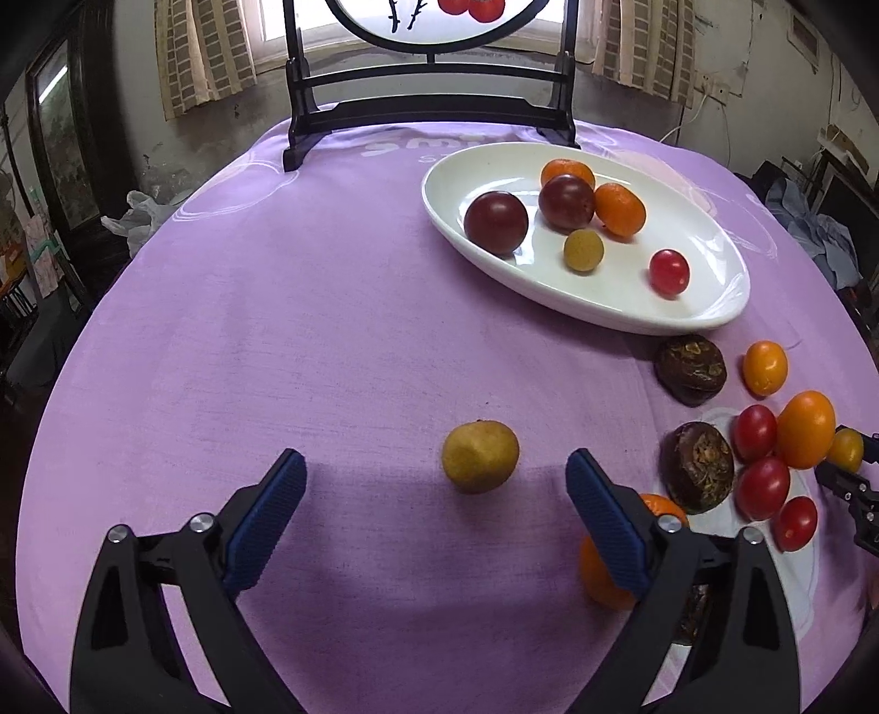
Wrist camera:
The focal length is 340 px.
Which edge of the image, right or left, should be trimmed inward to remove the small olive-brown round fruit at <480, 452> while keeping the bright red cherry tomato at <669, 271>?
left
If a pointer landed on the small olive-brown round fruit at <480, 452> when it was meant for the bright red cherry tomato at <669, 271>, which direction would correct it, right or left?
right
If the gripper traveled in a straight line from the camera to each object, which trip would be shorter, the bright red cherry tomato at <669, 271> or the small olive-brown round fruit at <480, 452>?
the small olive-brown round fruit
